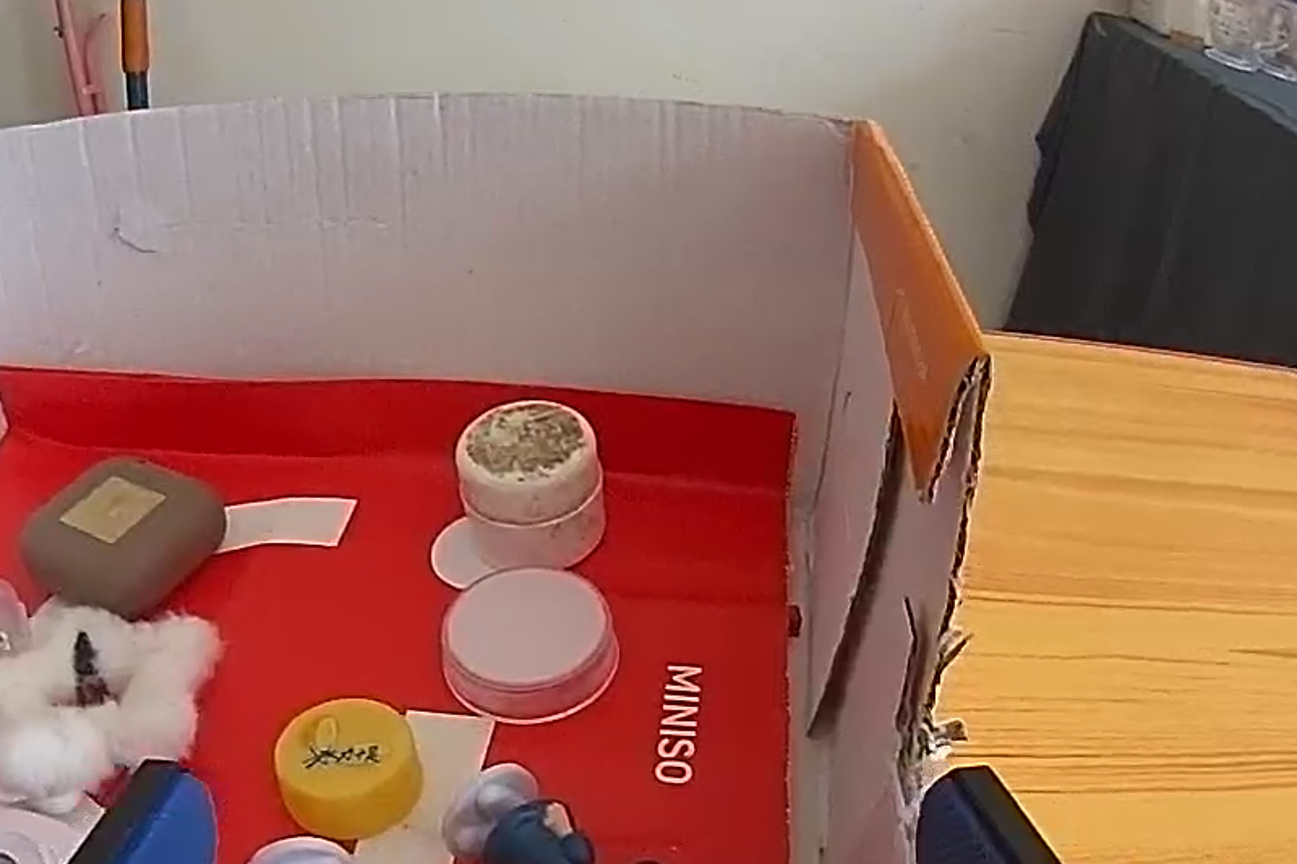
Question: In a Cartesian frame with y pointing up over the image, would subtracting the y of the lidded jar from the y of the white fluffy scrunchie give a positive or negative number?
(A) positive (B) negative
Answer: B

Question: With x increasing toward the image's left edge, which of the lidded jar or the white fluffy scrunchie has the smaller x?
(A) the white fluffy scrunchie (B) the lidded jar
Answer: B

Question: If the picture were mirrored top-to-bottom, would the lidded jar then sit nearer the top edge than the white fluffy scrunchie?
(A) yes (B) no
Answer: B

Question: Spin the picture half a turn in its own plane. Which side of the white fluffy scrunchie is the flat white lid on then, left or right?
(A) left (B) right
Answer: A

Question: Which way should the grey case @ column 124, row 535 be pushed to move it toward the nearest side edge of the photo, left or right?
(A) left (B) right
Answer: A

